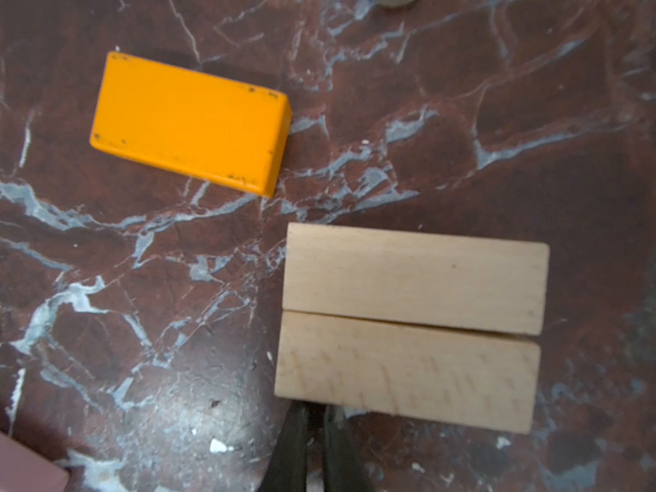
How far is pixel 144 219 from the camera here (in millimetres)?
97

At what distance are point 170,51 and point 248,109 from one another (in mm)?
44

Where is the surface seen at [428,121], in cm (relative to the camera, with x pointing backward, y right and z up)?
(-9.7, 3.4, 3.9)

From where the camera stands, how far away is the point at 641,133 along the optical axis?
9.7 centimetres

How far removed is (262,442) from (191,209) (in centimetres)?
8.2

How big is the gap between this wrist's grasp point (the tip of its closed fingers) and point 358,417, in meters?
0.02

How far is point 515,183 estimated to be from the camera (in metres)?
0.10

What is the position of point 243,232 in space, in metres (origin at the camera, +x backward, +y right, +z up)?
(-0.097, -0.030, 0.004)

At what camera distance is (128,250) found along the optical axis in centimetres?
9.7

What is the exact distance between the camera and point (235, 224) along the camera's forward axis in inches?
3.81

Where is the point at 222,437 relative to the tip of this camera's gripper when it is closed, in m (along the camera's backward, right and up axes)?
(-0.004, -0.031, -0.013)

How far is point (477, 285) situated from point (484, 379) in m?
0.03

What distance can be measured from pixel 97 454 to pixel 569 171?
0.19 meters

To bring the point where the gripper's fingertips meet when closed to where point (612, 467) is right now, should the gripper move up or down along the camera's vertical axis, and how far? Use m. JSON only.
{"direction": "down", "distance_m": 0.018}

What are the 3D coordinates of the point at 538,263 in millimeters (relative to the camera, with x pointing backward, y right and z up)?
(-83, 60, -5)

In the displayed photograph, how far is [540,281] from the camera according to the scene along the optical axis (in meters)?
0.08

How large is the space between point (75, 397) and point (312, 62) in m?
0.14

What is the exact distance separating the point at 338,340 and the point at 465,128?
0.08 metres

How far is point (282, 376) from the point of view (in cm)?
8.2

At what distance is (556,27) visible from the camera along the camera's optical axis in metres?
0.10

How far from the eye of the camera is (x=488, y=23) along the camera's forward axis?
96 mm

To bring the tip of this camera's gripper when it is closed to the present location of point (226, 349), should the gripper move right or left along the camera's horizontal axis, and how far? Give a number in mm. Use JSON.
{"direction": "left", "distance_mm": 30}
